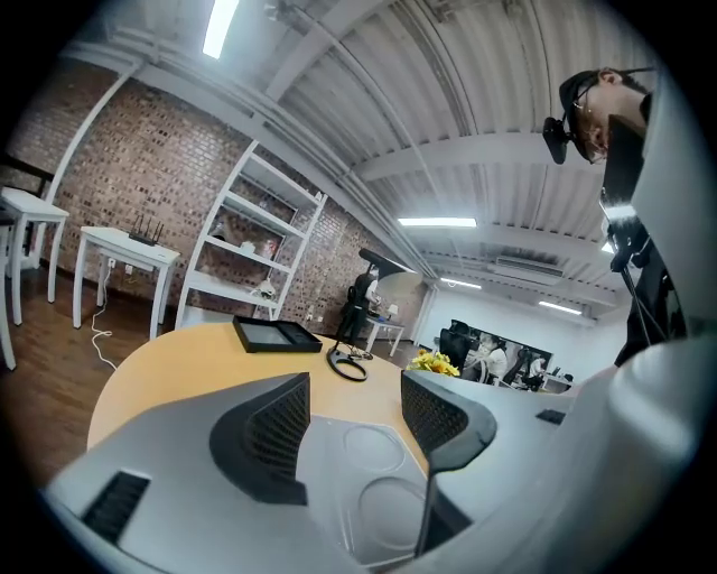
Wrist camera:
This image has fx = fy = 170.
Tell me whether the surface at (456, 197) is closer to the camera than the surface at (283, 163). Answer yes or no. no
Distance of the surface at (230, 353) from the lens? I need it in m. 0.39 meters
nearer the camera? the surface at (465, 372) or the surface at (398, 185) the surface at (465, 372)
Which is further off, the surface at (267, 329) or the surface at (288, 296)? the surface at (288, 296)
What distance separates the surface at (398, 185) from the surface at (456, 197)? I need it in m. 0.97 meters
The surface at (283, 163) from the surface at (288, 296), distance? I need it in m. 1.97 meters
